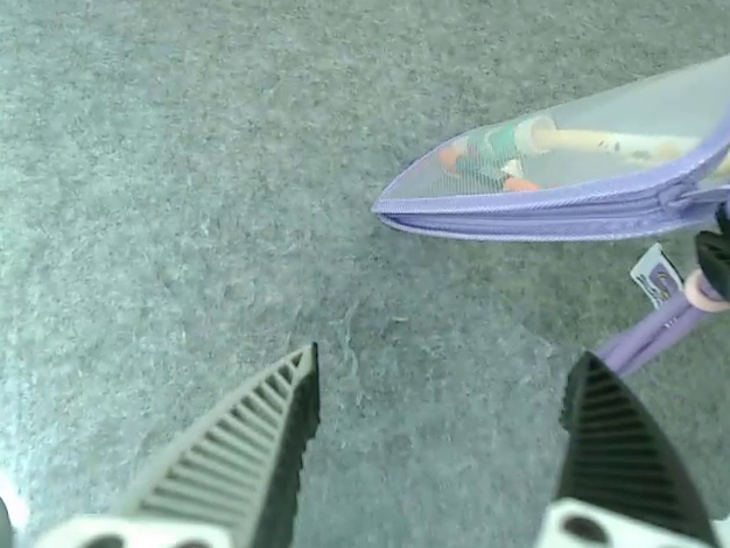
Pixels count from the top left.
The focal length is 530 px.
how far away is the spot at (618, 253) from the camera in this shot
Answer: 375 millimeters
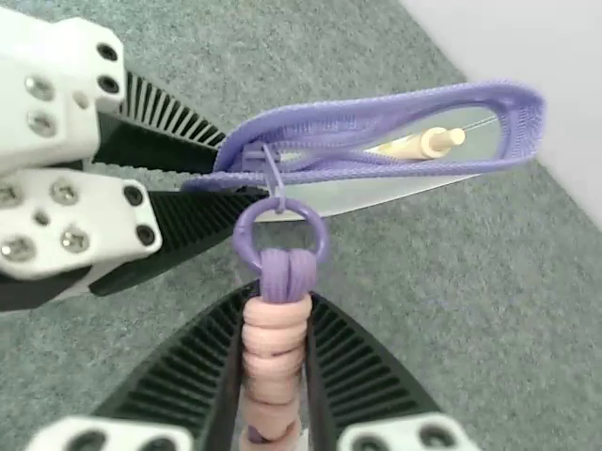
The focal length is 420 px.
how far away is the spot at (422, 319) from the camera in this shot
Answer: 371 millimeters
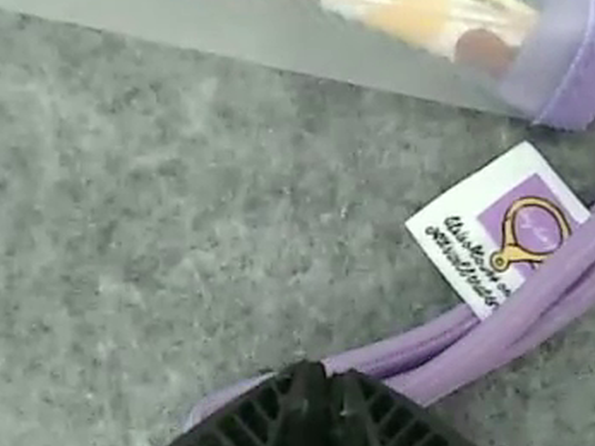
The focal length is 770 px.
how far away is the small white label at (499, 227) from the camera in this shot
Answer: 141 millimeters
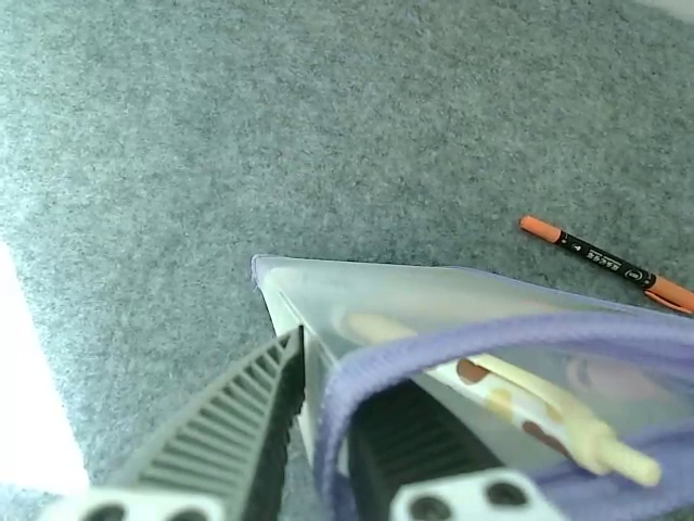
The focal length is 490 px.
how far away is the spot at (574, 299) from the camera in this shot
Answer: 327 millimeters
